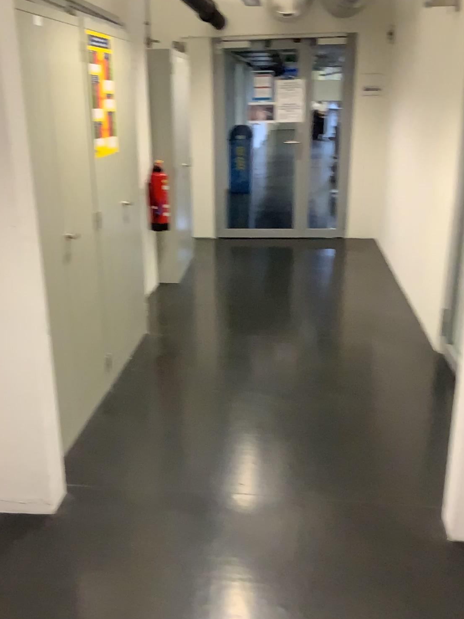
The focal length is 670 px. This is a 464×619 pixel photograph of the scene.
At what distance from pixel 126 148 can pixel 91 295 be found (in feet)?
3.67

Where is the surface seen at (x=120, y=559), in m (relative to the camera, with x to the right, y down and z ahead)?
(-0.40, 0.89, 2.34)

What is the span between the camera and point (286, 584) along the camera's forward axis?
222cm

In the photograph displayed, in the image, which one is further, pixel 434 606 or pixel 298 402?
pixel 298 402

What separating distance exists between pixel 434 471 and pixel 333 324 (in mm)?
1941

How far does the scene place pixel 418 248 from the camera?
15.3 ft

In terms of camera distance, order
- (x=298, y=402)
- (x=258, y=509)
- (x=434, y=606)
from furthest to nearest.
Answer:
(x=298, y=402) > (x=258, y=509) > (x=434, y=606)

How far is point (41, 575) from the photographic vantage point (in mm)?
2258

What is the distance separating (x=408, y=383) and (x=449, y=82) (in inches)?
69.4

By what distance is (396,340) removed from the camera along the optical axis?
4.39 m

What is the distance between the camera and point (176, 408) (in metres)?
3.47

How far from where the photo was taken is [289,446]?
309 cm

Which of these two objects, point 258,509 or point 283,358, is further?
point 283,358

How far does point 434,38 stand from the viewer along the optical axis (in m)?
4.36

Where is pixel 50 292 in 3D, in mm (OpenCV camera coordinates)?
(-776, -72, 2838)

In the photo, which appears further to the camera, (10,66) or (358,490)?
(358,490)

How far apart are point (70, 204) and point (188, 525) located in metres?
1.52

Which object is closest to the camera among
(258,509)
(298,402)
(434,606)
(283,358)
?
(434,606)

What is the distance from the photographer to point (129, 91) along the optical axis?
413cm

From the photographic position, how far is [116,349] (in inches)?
154

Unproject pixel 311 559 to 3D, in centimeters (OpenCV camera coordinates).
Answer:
(28, 88, 234)

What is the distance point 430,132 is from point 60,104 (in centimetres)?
257

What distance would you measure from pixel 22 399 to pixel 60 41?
156 centimetres
